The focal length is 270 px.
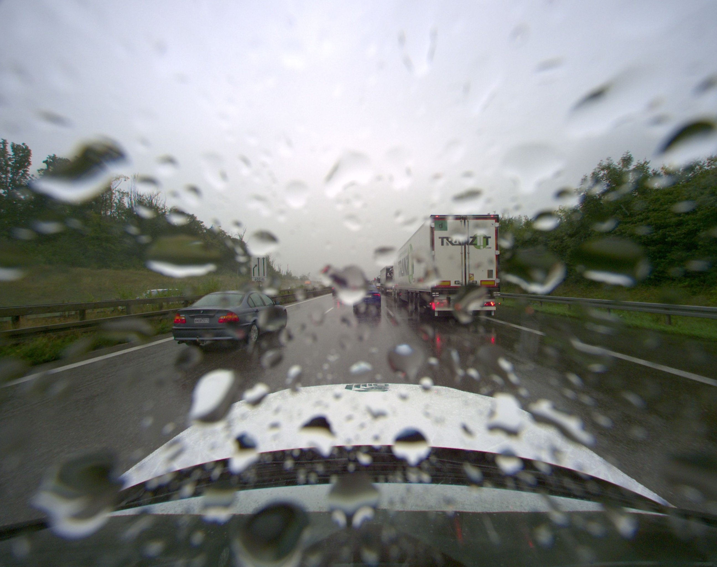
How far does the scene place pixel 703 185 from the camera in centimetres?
1134

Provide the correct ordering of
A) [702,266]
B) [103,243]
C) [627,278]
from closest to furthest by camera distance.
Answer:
[702,266] → [627,278] → [103,243]

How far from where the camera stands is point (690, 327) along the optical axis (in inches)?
300

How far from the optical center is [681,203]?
36.7ft

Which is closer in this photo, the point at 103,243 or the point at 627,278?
the point at 627,278

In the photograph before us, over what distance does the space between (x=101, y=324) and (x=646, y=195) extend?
22.3 m

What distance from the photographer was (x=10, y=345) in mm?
5574

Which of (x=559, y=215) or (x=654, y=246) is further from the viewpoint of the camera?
(x=559, y=215)

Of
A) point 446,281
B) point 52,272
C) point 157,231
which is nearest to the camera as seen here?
point 446,281

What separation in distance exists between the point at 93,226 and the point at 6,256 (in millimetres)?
14238

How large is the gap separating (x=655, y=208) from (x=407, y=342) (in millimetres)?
13110

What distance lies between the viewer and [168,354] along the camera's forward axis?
221 inches

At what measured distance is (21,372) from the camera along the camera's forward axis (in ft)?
17.2

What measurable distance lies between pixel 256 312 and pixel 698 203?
16962 millimetres

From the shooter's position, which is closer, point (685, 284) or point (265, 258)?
point (685, 284)

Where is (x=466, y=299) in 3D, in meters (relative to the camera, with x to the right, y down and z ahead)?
(3.91, 0.65, 10.16)

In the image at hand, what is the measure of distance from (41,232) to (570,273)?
9533 cm

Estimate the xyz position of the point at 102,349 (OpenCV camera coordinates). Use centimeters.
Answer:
(-668, 171, 686)

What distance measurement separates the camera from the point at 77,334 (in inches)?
259

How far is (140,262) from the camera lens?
65243mm

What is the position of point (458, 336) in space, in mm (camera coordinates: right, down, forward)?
(2636, 1506, 7474)

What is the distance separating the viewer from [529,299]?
15.3 metres

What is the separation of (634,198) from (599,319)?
363 inches
